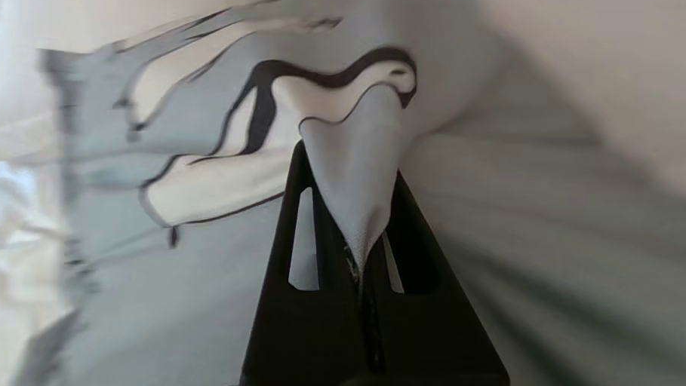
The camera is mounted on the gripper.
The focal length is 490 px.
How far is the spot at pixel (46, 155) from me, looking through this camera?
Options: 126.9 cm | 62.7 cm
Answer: 62.7 cm
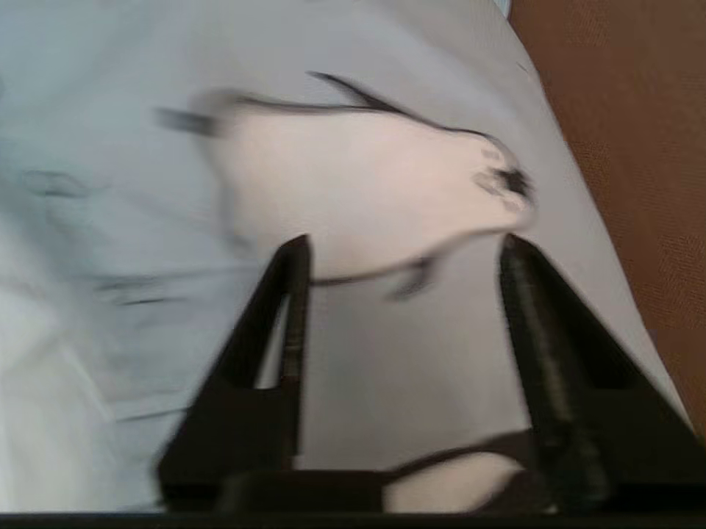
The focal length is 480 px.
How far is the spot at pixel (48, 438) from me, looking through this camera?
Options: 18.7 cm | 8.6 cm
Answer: 18.7 cm
